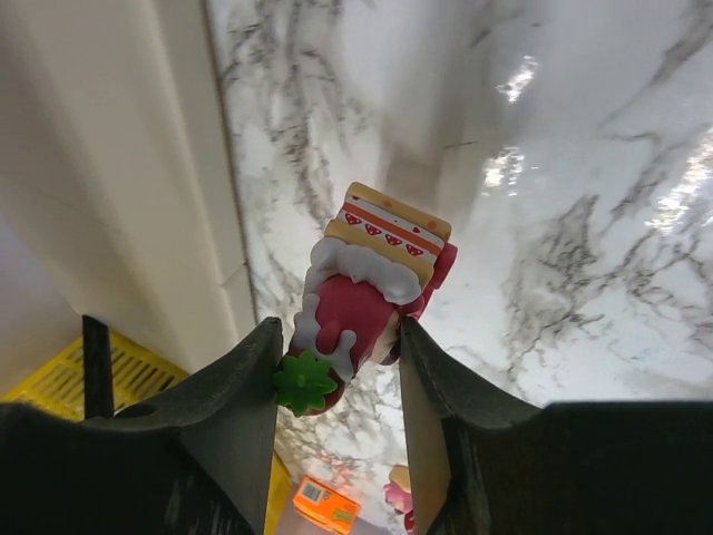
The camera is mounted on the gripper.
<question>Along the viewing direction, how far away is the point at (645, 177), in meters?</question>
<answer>about 0.136 m</answer>
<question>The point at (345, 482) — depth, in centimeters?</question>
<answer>about 63.6 cm</answer>
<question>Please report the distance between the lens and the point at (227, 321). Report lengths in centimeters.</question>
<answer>about 30.9 cm</answer>
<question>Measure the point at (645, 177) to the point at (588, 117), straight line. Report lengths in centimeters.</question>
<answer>about 2.7 cm</answer>
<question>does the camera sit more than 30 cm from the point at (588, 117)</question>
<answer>no</answer>
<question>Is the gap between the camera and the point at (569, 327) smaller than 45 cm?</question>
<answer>yes</answer>
